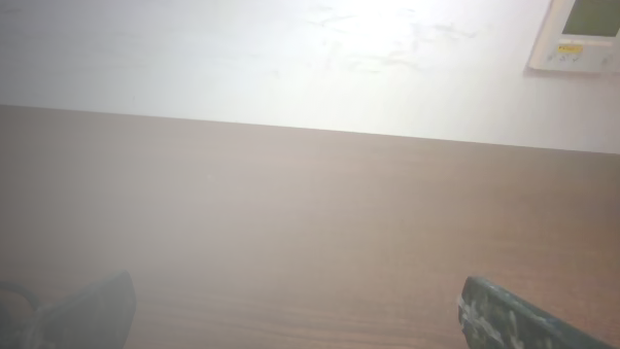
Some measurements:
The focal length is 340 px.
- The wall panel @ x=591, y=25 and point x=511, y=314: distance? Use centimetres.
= 63.1
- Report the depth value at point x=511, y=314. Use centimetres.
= 7.6
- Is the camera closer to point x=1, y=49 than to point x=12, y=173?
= nope
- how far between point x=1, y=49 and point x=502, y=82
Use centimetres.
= 87.5
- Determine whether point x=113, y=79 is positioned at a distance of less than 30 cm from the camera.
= nope
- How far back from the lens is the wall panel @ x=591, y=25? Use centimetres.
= 51.1
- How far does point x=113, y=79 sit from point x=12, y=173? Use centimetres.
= 23.8
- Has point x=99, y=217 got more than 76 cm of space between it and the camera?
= nope
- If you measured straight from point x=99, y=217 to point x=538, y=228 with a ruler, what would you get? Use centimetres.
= 51.8
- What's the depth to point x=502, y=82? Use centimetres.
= 56.9
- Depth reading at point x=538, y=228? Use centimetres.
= 41.4
